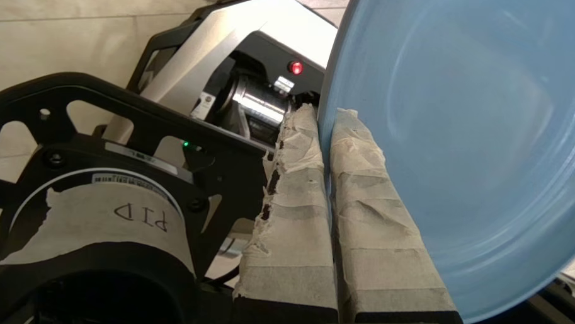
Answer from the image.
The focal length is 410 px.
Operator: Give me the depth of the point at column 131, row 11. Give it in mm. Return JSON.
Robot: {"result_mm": 962}
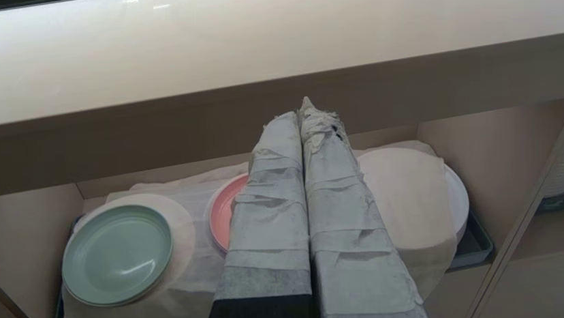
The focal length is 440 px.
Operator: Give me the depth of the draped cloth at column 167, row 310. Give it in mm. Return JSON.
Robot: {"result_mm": 720}
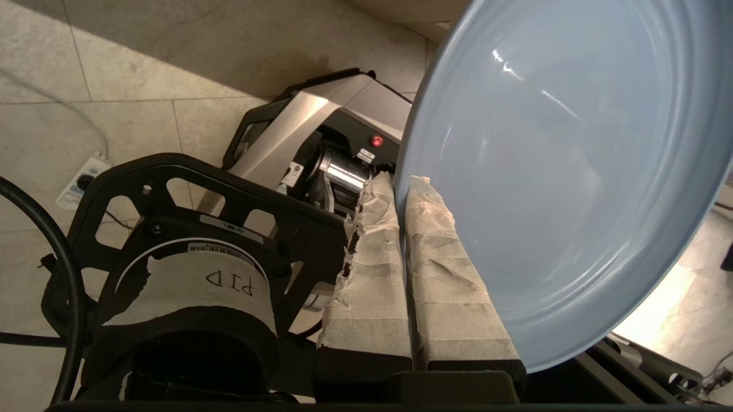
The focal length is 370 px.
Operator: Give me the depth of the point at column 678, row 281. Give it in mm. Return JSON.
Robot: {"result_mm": 2054}
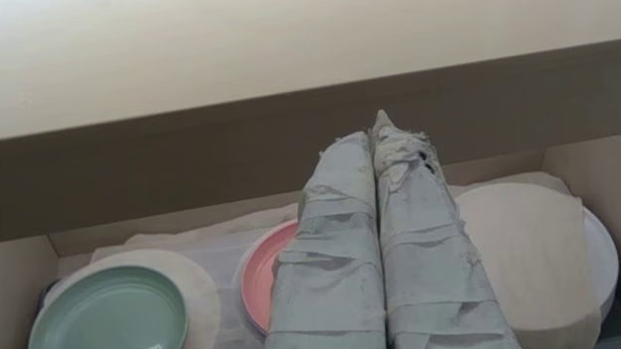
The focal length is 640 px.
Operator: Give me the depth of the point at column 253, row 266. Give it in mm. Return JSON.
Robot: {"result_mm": 814}
